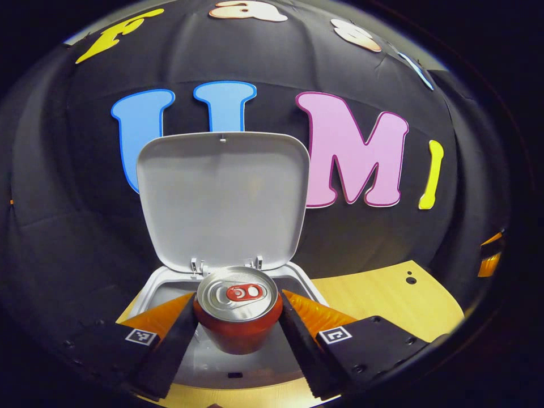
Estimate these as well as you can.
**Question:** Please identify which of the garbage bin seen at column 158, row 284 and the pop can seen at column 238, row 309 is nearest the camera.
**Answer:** Between the pop can seen at column 238, row 309 and the garbage bin seen at column 158, row 284, the nearer to the camera turns out to be the pop can.

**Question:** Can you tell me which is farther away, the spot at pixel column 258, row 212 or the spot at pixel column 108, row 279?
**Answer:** Of the spot at pixel column 258, row 212 and the spot at pixel column 108, row 279, the more distant from the viewpoint is the spot at pixel column 108, row 279.

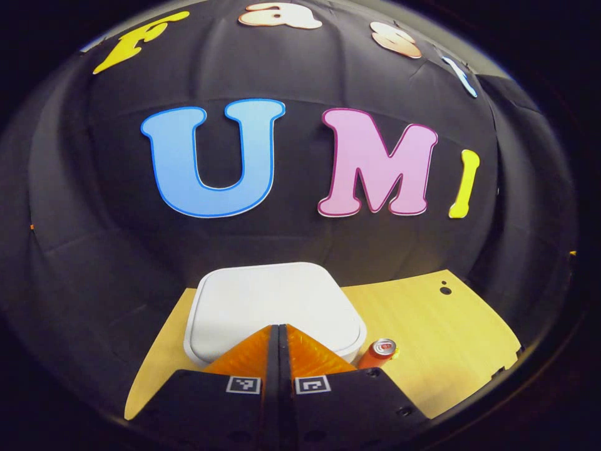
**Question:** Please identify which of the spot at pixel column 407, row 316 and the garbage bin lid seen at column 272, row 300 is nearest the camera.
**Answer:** Between the garbage bin lid seen at column 272, row 300 and the spot at pixel column 407, row 316, the nearer to the camera turns out to be the garbage bin lid seen at column 272, row 300.

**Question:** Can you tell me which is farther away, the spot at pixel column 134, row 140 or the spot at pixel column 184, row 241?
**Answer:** Of the spot at pixel column 134, row 140 and the spot at pixel column 184, row 241, the more distant from the viewpoint is the spot at pixel column 184, row 241.

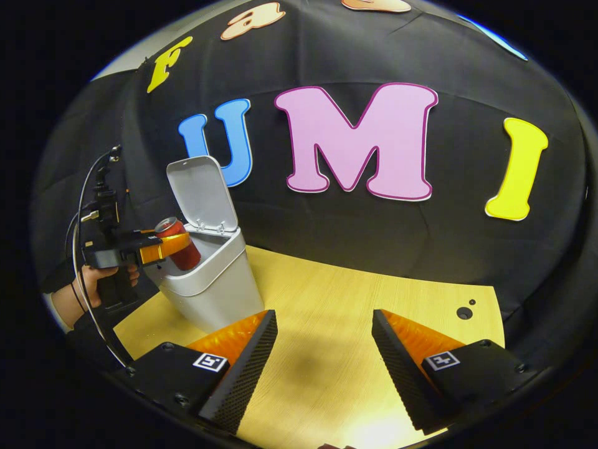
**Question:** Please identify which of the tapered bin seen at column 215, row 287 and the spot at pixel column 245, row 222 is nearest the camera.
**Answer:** Between the spot at pixel column 245, row 222 and the tapered bin seen at column 215, row 287, the nearer to the camera turns out to be the tapered bin seen at column 215, row 287.

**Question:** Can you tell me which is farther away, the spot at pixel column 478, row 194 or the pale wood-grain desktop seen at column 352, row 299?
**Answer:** Of the spot at pixel column 478, row 194 and the pale wood-grain desktop seen at column 352, row 299, the more distant from the viewpoint is the pale wood-grain desktop seen at column 352, row 299.

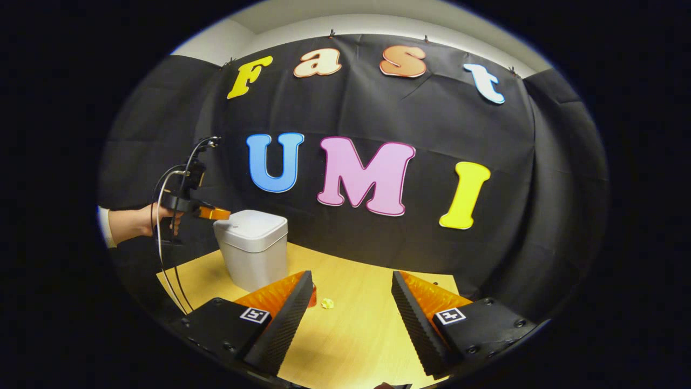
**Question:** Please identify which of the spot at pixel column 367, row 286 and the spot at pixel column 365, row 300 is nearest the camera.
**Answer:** Between the spot at pixel column 365, row 300 and the spot at pixel column 367, row 286, the nearer to the camera turns out to be the spot at pixel column 365, row 300.

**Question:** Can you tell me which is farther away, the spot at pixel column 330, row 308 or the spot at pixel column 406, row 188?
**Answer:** Of the spot at pixel column 330, row 308 and the spot at pixel column 406, row 188, the more distant from the viewpoint is the spot at pixel column 406, row 188.

